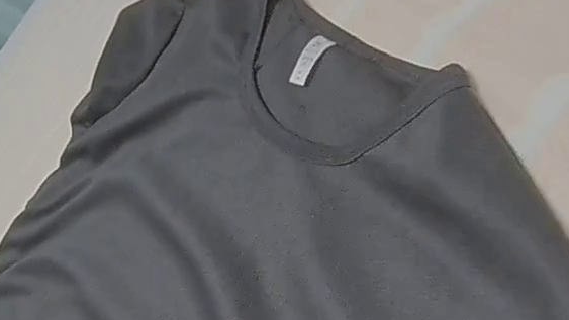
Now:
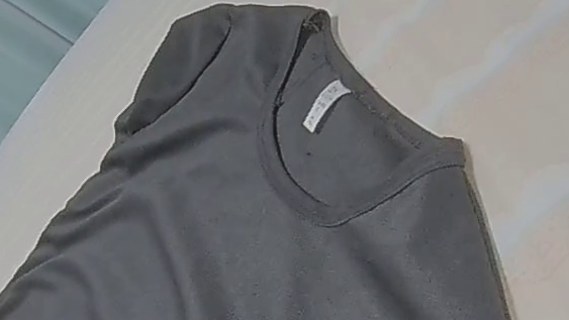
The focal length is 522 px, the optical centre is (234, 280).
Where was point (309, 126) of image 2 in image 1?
[297, 81]
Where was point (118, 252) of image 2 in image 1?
[100, 238]
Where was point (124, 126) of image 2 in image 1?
[82, 118]
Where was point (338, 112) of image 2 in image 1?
[326, 63]
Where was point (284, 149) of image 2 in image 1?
[273, 106]
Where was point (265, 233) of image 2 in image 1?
[272, 183]
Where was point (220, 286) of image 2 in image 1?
[232, 241]
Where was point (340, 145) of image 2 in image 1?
[335, 92]
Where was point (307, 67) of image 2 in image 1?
[281, 29]
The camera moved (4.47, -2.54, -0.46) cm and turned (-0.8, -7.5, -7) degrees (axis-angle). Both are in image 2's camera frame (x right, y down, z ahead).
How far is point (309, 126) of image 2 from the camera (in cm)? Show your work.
Same point in image 1: (297, 81)
Lens distortion: too large to triangulate
Estimated depth: about 27.9 cm
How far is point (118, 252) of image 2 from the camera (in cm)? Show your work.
Same point in image 1: (100, 238)
Lens distortion: small
With the camera's turn undone = (100, 238) rotated by (0.8, 7.5, 7) degrees = (177, 220)
Shift in x = 177 - 118 = 59 px
Pixels from centre = 177 - 234 = -57 px
Depth = (focal length * move right - pixels from centre * move ahead) / shift = (522 * 4.47 - (-57) * (-0.46)) / 59 = (2333.34 - 26.22) / 59 = 2307.12 / 59 = 39.1 cm
